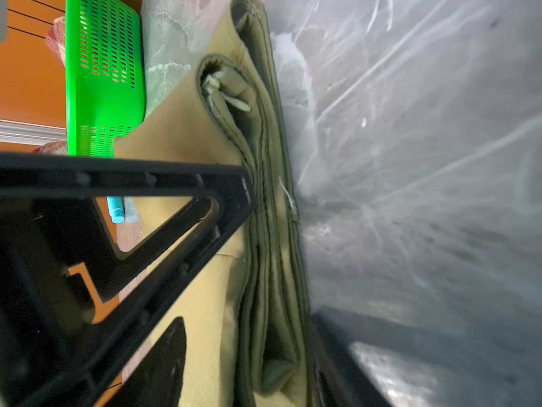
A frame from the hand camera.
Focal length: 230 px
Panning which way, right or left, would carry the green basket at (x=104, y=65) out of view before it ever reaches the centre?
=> Right.
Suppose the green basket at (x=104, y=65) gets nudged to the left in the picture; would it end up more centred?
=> No.
